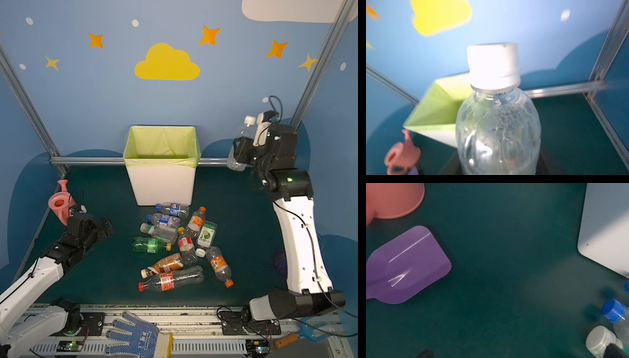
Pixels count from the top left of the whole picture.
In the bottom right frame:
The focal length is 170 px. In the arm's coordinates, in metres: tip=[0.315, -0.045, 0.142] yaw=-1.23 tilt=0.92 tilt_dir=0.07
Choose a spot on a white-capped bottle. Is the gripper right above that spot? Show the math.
White-capped bottle: at (599, 340)
Going straight down, the gripper lands at: (480, 344)
Error right in the image ≈ 0.157 m
Error up in the image ≈ 0.003 m
Image right, in the arm's axes = (cos(yaw), sin(yaw)) = (cos(-1.23), sin(-1.23)) = (0.334, -0.942)
Image up, in the arm's axes = (-sin(yaw), cos(yaw)) = (0.942, 0.334)
Move = error right · image right + error up · image up = 0.157 · (0.334, -0.942) + 0.003 · (0.942, 0.334) = (0.055, -0.147) m
New position = tip + move = (0.315, -0.045) + (0.055, -0.147) = (0.370, -0.192) m
Distance to move = √(0.055² + (-0.147)²) = 0.157 m
Lined up (within 0.02 m)? 0.157 ≥ 0.02, so no
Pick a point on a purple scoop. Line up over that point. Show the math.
Purple scoop: at (405, 266)
Going straight down, the gripper lands at: (480, 344)
Error right in the image ≈ -0.097 m
Error up in the image ≈ 0.081 m
Image right, in the arm's axes = (cos(yaw), sin(yaw)) = (cos(-1.23), sin(-1.23)) = (0.334, -0.942)
Image up, in the arm's axes = (-sin(yaw), cos(yaw)) = (0.942, 0.334)
Move = error right · image right + error up · image up = -0.097 · (0.334, -0.942) + 0.081 · (0.942, 0.334) = (0.044, 0.118) m
New position = tip + move = (0.315, -0.045) + (0.044, 0.118) = (0.359, 0.073) m
Distance to move = √(0.044² + 0.118²) = 0.126 m
Lined up before the move (within 0.02 m)? 0.126 ≥ 0.02, so no
